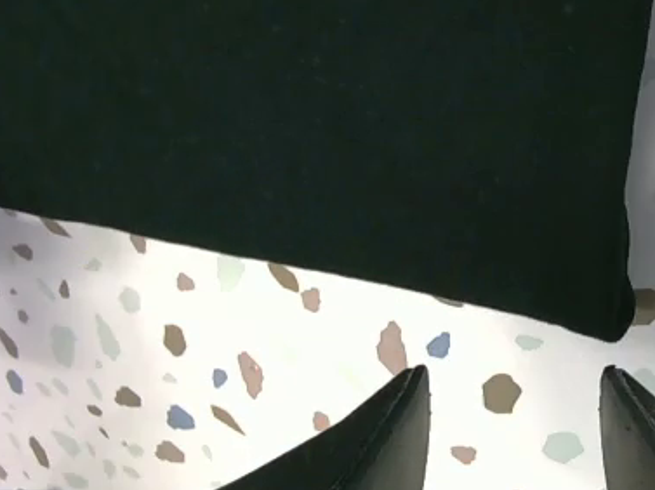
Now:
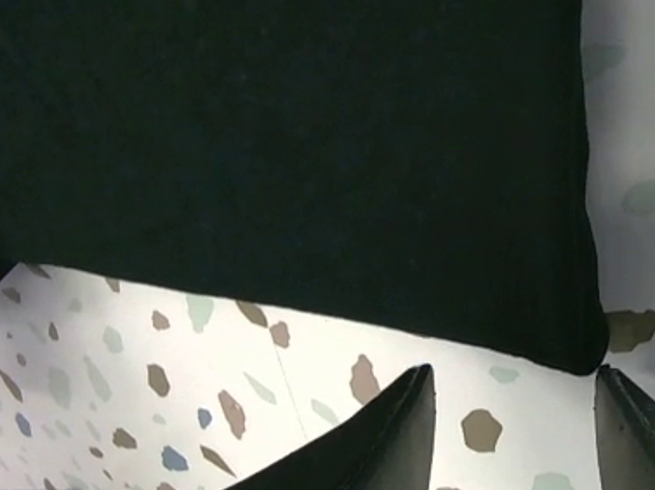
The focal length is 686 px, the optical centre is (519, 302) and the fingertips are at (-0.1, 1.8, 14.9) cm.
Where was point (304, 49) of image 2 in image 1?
[380, 42]
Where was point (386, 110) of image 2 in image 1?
[453, 101]
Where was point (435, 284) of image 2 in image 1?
[479, 258]
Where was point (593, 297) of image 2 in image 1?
[621, 276]
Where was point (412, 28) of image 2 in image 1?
[487, 32]
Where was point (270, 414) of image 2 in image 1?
[290, 375]
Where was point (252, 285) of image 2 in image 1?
[303, 251]
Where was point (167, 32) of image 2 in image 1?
[244, 13]
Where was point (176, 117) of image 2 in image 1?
[238, 92]
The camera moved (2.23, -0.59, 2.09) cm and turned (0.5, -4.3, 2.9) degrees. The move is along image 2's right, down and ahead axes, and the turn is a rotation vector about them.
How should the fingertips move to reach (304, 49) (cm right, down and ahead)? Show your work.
Match in image 1: (380, 42)
Lens distortion: small
Without the rotation = (380, 42) rotated by (-0.5, 4.3, -2.9) degrees = (421, 58)
Shift in x = 421 − 304 = 117 px
Pixels from centre = 421 − 519 = -98 px
Depth = (focal length × move right − pixels from centre × move ahead) ÷ shift = (686 × 2.23 − (-98) × 2.09) ÷ 117 = (1529.78 − (-204.82)) ÷ 117 = 1734.6 ÷ 117 = 14.8 cm
Right of the camera = (x − centre x) × depth ÷ focal length = (304 − 519) × 14.8 ÷ 686 = -4.6 cm
Down from the camera = (y − centre y) × depth ÷ focal length = (49 − 302) × 14.8 ÷ 686 = -5.5 cm
From the fingertips = (right, down, depth) − fingertips = (-4.6, -5.5, 14.8) − (-0.1, 1.8, 14.9) = (-4.5, -7.3, -0.1) cm
Is that point where the fingertips would close? no
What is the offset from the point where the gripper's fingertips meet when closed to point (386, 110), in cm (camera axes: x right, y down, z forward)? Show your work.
Match in image 1: (453, 101)
Lens distortion: small
Without the rotation = (453, 101) rotated by (-0.5, 4.3, -2.9) degrees = (495, 111)
Shift in x = 495 − 386 = 109 px
Pixels from centre = 495 − 519 = -24 px
Depth = (focal length × move right − pixels from centre × move ahead) ÷ shift = (686 × 2.23 − (-24) × 2.09) ÷ 109 = (1529.78 − (-50.16)) ÷ 109 = 1579.94 ÷ 109 = 14.5 cm
Right of the camera = (x − centre x) × depth ÷ focal length = (386 − 519) × 14.5 ÷ 686 = -2.8 cm
Down from the camera = (y − centre y) × depth ÷ focal length = (110 − 302) × 14.5 ÷ 686 = -4.1 cm
From the fingertips = (right, down, depth) − fingertips = (-2.8, -4.1, 14.5) − (-0.1, 1.8, 14.9) = (-2.7, -5.9, -0.4) cm
Is that point where the fingertips would close? no
